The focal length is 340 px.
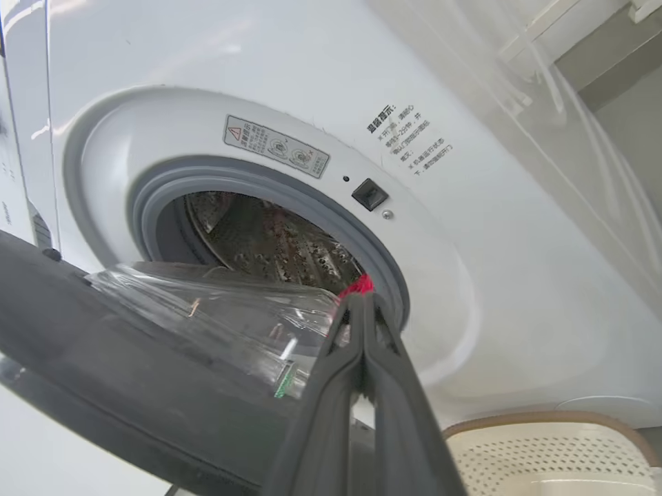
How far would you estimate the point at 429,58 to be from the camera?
168 millimetres

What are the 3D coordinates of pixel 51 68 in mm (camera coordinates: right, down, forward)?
(-205, -132, 247)

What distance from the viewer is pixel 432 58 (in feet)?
0.553

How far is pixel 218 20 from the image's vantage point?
0.188 m

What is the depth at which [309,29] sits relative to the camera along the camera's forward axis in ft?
0.569

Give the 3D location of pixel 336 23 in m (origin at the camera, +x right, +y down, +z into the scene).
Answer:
(0.003, -0.117, 0.172)

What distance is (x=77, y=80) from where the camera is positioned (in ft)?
0.808

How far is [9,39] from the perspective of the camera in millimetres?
238

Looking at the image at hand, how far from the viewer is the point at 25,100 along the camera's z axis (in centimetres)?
27.9

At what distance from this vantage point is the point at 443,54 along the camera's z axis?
6.63 inches

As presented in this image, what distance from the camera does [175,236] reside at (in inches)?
16.30
